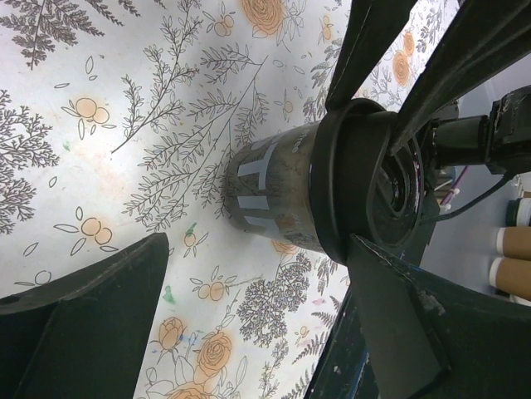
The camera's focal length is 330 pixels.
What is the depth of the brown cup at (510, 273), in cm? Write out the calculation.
Real size: about 6.8 cm
Edges: (510, 258), (510, 293)
Size in pixels = 293 - 258 = 35 px
Depth = focal length * real size / size in pixels = 330 * 6.8 / 35 = 64.1 cm
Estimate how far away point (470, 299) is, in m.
0.076
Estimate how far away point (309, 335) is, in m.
0.285
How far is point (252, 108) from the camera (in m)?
0.237
